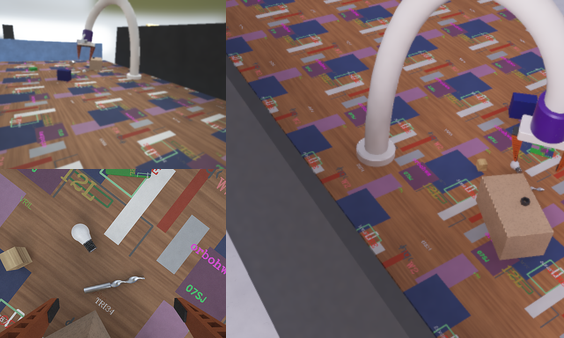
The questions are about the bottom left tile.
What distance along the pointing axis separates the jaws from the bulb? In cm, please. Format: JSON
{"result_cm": 6.6}
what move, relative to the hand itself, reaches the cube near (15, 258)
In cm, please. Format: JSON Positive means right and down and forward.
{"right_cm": -10.5, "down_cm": -1.7, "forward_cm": 5.8}
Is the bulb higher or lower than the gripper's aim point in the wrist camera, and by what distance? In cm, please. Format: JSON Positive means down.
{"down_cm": -3.9}
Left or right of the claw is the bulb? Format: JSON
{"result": "left"}
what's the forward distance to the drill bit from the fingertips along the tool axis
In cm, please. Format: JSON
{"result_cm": 6.5}
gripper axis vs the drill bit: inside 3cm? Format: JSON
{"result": true}
